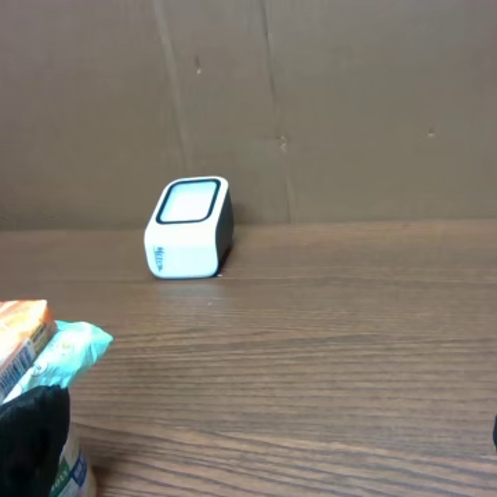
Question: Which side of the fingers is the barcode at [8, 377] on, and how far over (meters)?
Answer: left by 0.14 meters

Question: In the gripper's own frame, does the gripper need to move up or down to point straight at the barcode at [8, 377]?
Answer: down

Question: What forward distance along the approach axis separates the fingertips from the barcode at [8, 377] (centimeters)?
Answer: 10 centimeters

